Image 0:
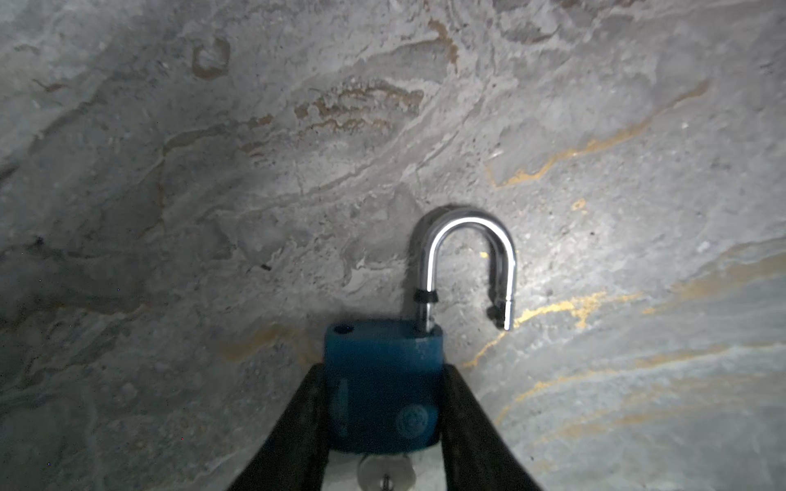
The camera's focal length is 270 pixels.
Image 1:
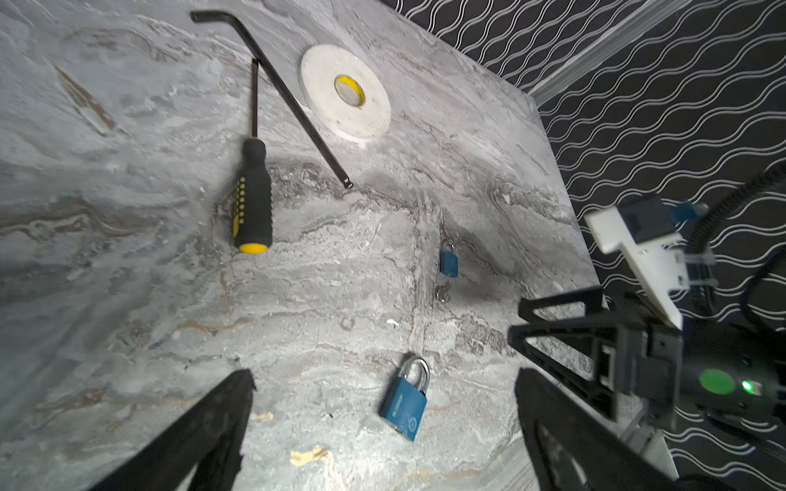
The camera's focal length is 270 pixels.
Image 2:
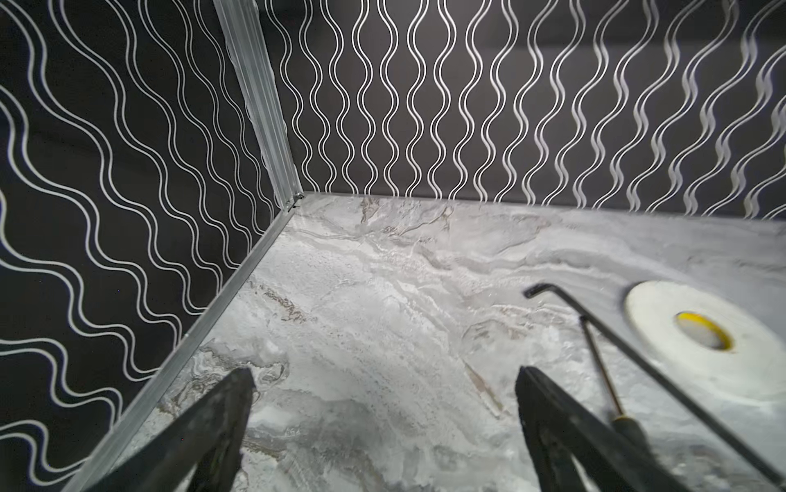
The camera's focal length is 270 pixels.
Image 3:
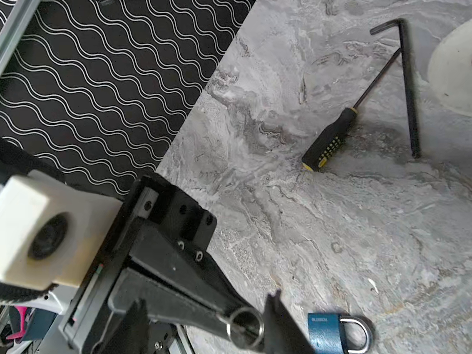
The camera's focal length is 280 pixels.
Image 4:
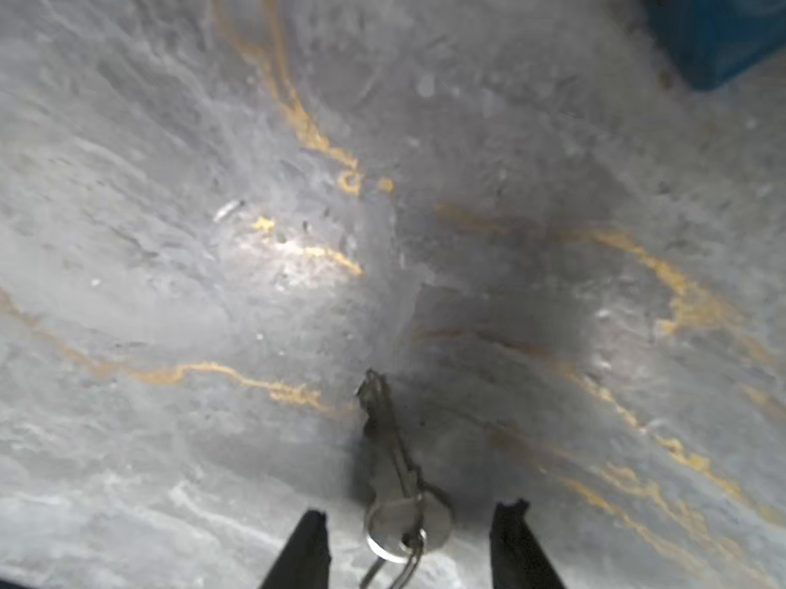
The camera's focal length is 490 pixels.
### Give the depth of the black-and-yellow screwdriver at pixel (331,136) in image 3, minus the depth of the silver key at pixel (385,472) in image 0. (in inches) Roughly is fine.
11

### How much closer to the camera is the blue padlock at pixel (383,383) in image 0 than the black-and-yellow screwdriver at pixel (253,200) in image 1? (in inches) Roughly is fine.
5

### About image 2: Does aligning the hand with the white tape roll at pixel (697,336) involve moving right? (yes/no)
Yes

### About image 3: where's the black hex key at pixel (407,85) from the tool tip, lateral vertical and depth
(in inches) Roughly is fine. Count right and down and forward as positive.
+10, +0, +11

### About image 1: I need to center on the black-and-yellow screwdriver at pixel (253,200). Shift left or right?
left

